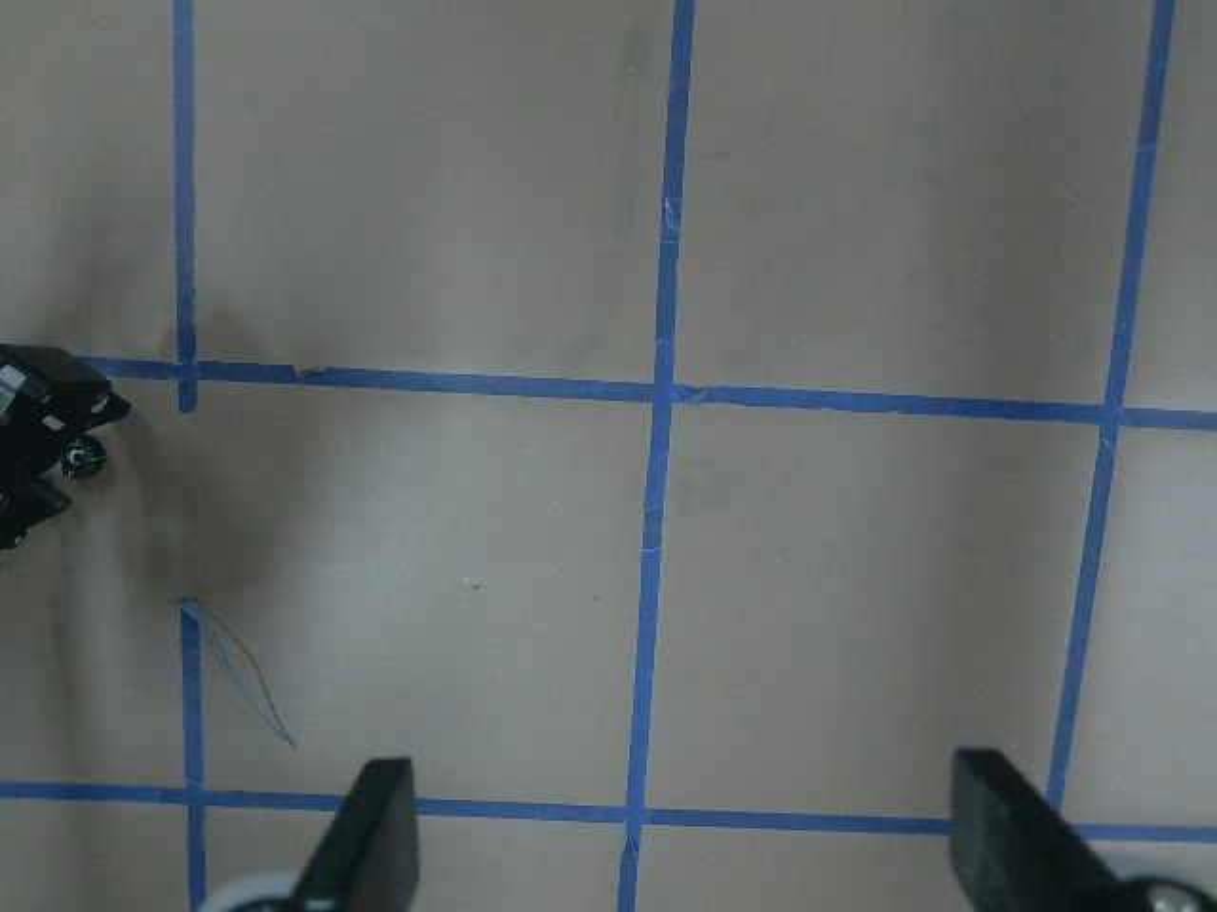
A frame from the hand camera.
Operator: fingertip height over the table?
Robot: The tips are 31.2 centimeters up.
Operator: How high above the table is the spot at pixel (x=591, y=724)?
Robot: It's 0.0 centimeters up.
